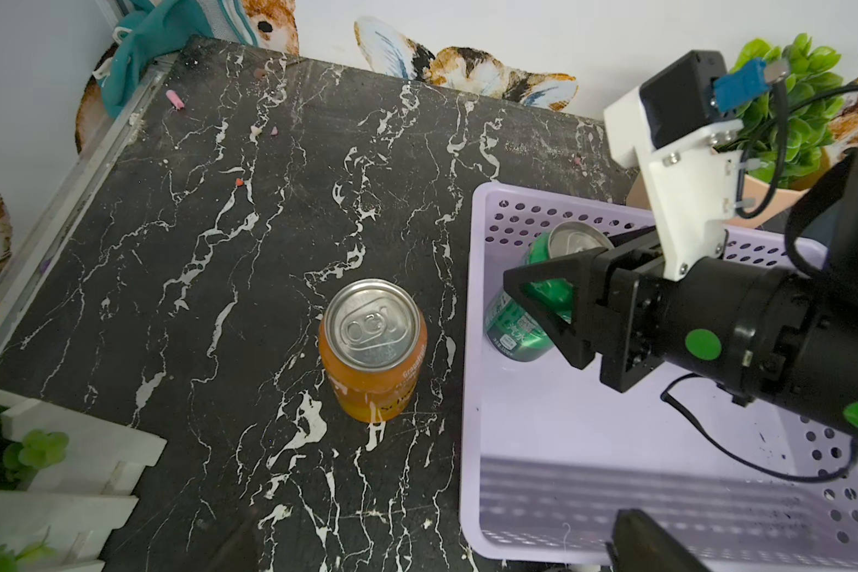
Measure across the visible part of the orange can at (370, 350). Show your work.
Physical span ≈ 5.9 cm
Opposite edges: (318, 337), (422, 363)
Span in pixels = √((422 − 318)² + (363 − 337)²) = 107 px
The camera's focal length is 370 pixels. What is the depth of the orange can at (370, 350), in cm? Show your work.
Distance from the camera = focal length × physical span ÷ span in pixels = 370 × 5.9 ÷ 107 = 20.4 cm
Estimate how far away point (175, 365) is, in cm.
29.2
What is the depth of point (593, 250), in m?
0.201
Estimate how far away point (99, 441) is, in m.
0.217
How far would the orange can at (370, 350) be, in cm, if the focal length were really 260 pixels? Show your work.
Distance from the camera = focal length × physical span ÷ span in pixels = 260 × 5.9 ÷ 107 = 14.3 cm
